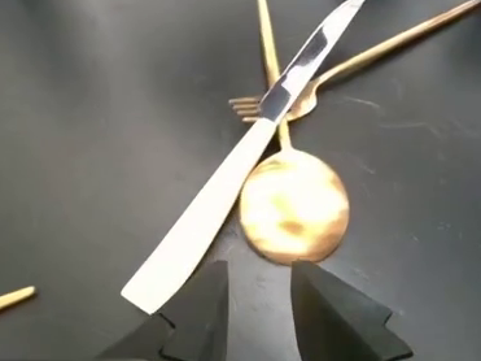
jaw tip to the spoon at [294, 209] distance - 4 inches
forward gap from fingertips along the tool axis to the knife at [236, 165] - 4 inches
